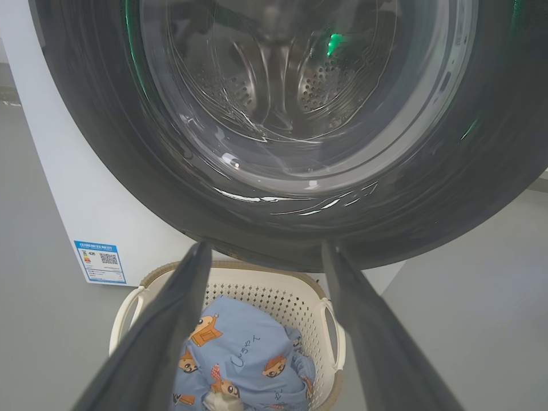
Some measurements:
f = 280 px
please estimate depth for pixel 530,282
[mm]
Answer:
799 mm.
please estimate depth for pixel 62,290
[mm]
Answer:
517 mm.
please estimate depth for pixel 128,269
[mm]
Answer:
497 mm.
please estimate depth for pixel 503,239
[mm]
Answer:
953 mm.
please estimate depth for pixel 16,132
[mm]
Answer:
906 mm.
